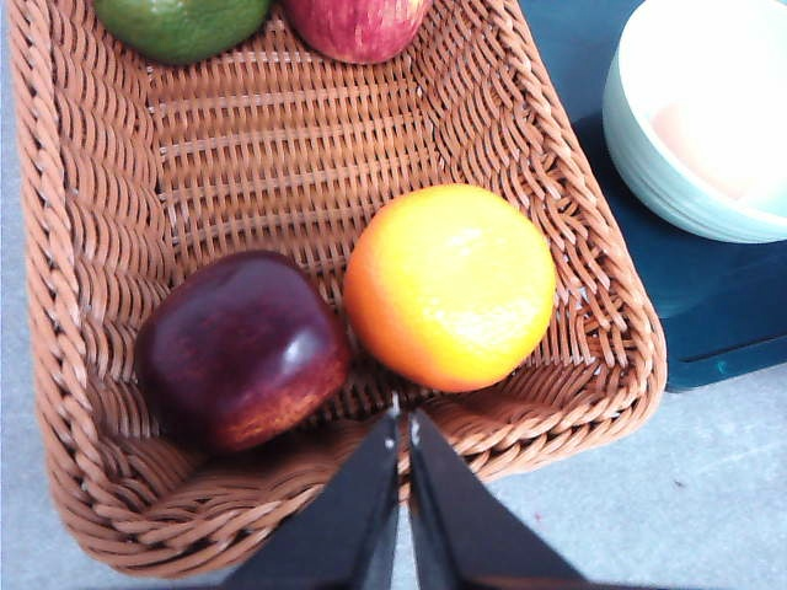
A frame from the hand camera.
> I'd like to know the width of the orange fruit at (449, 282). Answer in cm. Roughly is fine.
7 centimetres
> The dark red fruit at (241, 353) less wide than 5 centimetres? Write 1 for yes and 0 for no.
0
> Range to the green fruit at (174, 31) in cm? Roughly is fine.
23 centimetres
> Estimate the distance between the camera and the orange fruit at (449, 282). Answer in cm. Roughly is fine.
18 centimetres
